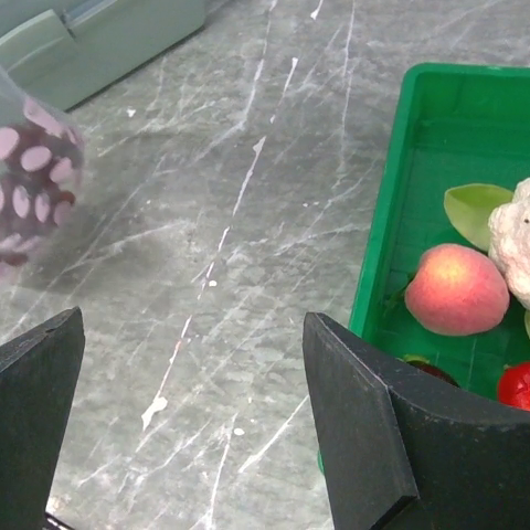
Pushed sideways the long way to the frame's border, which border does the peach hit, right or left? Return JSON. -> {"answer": "left"}
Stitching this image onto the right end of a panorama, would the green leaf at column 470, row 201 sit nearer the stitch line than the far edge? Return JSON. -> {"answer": "no"}
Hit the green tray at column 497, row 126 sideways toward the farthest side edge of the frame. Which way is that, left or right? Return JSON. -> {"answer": "left"}
